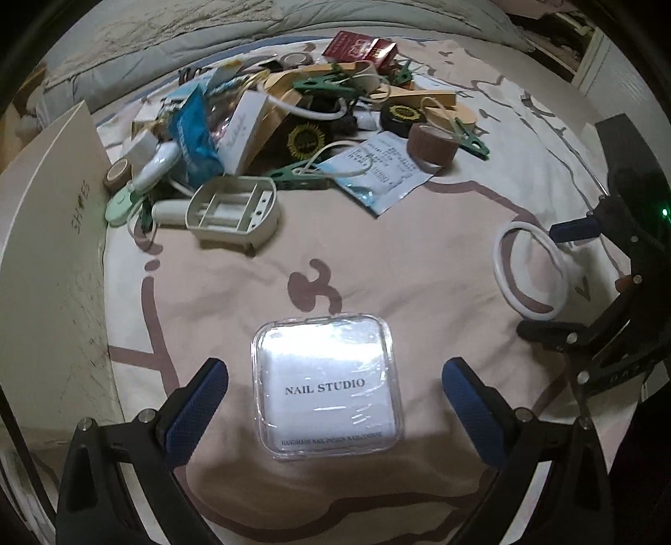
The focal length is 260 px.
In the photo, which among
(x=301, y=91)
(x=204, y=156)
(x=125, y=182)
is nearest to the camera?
(x=204, y=156)

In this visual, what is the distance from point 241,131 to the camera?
137mm

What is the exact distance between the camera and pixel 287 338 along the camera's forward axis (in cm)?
13.2

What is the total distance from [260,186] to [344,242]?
0.067 metres

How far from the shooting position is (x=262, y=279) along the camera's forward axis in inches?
5.68

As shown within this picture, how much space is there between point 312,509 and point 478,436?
3.57 inches

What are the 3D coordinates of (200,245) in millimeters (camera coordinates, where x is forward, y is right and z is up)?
(153, -86, 29)

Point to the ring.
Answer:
(531,271)

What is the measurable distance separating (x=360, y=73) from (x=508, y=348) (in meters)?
0.260

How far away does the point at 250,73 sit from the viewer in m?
0.148

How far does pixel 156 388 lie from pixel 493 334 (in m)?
0.202

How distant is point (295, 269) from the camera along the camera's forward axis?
0.146 meters

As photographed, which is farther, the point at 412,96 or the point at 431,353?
the point at 412,96

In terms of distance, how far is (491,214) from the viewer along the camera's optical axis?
0.164 metres

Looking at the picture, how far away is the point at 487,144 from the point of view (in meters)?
0.200

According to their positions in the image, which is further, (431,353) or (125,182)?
(125,182)

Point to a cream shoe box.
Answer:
[50,268]

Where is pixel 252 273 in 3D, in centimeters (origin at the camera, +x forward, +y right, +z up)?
(14.6, -4.6, 0.9)

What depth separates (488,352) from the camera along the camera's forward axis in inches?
4.97
